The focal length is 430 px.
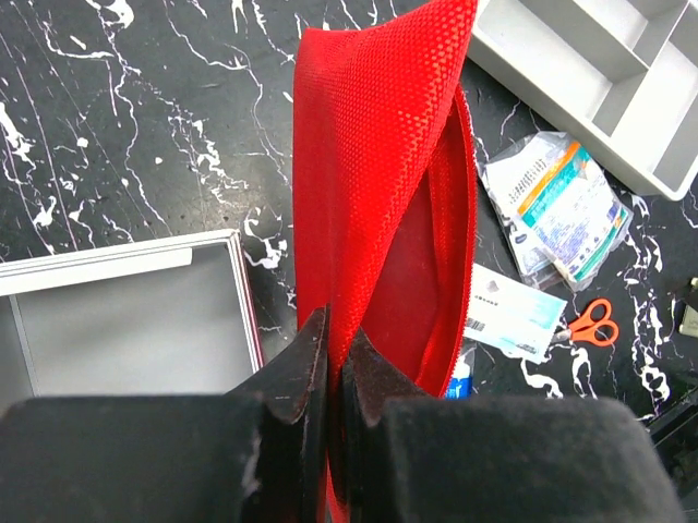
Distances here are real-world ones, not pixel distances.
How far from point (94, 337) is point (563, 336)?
1.221 feet

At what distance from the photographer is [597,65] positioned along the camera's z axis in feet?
1.18

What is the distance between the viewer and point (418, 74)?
8.3 cm

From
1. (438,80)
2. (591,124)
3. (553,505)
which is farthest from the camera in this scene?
(591,124)

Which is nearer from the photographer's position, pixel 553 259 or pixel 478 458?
pixel 478 458

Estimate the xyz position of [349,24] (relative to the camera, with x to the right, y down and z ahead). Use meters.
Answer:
(0.006, -0.178, 0.314)

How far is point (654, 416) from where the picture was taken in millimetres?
406

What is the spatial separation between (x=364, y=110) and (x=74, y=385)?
0.963 ft

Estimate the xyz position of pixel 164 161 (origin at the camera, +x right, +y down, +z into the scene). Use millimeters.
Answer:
(-122, -71, 294)

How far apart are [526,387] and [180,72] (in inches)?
14.61

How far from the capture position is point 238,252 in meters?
0.19

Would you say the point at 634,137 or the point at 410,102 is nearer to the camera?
the point at 410,102

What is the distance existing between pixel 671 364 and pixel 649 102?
0.24 m

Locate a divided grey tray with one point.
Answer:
[611, 65]

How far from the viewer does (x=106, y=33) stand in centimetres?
28.1

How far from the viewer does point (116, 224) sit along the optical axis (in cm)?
29.0

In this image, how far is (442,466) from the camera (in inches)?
1.19

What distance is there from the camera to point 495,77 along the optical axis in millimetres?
340
